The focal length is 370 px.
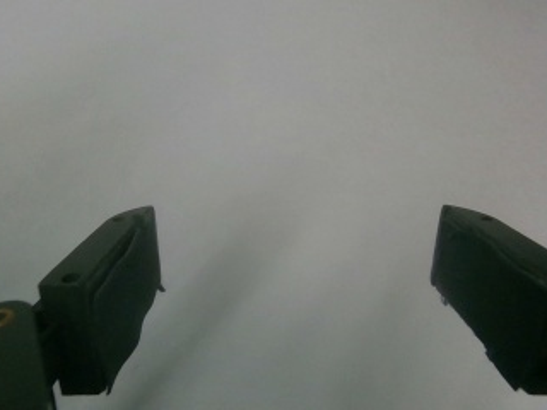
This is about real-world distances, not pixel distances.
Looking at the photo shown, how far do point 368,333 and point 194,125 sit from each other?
12.1 centimetres

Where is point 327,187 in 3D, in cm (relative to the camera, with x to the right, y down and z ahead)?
(2.5, -0.8, 17.7)

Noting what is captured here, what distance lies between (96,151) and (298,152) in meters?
0.092

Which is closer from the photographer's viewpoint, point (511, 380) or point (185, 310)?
point (511, 380)

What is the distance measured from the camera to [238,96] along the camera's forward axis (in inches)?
7.23

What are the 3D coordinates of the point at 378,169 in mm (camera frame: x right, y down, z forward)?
(52, -17, 185)

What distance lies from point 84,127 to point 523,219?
21.8 cm

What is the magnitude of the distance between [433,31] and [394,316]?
0.557ft

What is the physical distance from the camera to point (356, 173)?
0.182 metres

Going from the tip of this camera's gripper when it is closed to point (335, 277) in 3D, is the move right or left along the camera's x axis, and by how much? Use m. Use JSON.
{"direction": "right", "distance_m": 0.022}

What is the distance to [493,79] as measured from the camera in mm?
220

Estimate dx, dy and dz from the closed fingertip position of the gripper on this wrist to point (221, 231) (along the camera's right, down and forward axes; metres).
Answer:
(-0.027, 0.004, 0.046)

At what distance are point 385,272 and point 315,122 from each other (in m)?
0.080

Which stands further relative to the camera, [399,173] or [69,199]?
[399,173]

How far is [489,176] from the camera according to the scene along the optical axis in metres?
0.197

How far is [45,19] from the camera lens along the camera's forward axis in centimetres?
17.7

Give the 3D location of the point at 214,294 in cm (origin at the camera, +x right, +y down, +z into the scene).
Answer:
(-2.4, 3.7, 15.0)

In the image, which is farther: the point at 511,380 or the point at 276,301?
the point at 276,301

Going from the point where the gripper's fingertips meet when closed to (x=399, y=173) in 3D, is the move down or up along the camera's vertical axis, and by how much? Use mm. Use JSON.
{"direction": "up", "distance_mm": 23}

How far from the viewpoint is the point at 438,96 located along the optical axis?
20.8cm

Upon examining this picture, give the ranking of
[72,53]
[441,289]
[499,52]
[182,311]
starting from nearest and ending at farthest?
[441,289], [182,311], [72,53], [499,52]

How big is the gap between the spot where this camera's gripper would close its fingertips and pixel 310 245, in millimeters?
54

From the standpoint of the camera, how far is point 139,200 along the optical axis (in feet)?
0.515

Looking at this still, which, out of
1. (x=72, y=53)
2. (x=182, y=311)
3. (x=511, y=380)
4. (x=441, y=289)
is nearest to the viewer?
(x=511, y=380)

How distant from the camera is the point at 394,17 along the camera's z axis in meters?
0.222

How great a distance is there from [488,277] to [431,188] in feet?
0.378

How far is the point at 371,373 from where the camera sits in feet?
0.499
